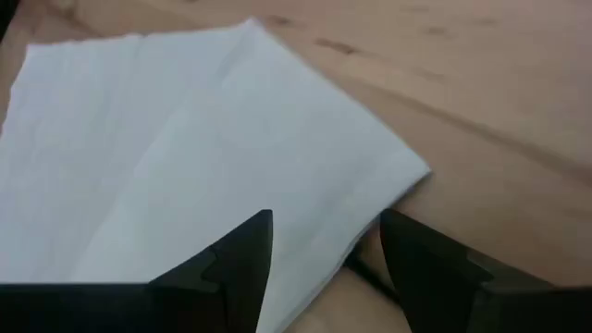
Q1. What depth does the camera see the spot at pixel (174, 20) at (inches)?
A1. About 8.4 in.

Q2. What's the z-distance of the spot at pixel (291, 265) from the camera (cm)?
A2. Around 12.8 cm.

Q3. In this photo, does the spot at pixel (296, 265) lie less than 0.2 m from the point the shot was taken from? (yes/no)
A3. yes

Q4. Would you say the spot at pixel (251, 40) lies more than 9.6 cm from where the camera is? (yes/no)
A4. yes

